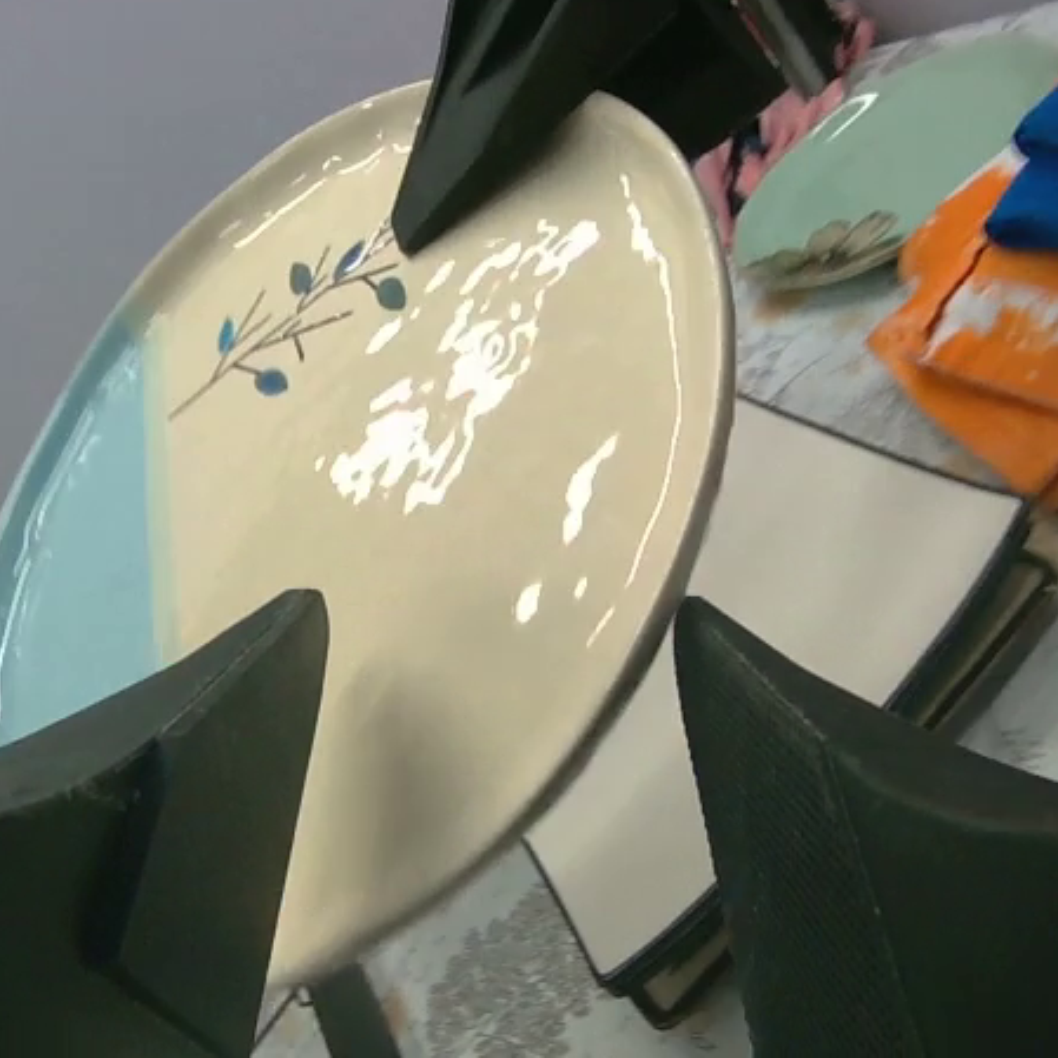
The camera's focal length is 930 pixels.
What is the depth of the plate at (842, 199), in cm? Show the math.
True size ~ 20.0 cm
Edges: (767, 280), (1012, 35)
Size in pixels = sqrt((1012 - 767)**2 + (280 - 35)**2) = 346 px
Depth = focal length * true size / size in pixels = 930 * 20.0 / 346 = 53.8 cm
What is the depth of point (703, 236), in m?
0.152
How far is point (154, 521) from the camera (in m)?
0.217
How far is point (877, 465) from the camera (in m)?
0.360
